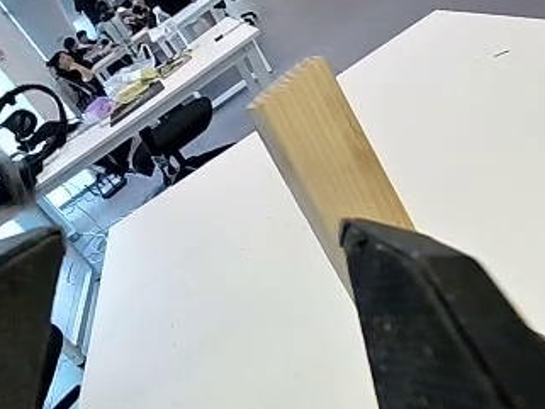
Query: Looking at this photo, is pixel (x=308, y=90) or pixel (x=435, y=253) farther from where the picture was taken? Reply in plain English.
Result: Looking at pixel (x=308, y=90) and pixel (x=435, y=253), the one further back is pixel (x=308, y=90).
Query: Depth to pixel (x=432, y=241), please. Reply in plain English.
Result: From the viewpoint of this photo, pixel (x=432, y=241) is 8.4cm away.
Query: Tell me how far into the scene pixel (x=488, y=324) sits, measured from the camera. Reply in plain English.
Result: In camera coordinates, pixel (x=488, y=324) has a depth of 6.6cm.
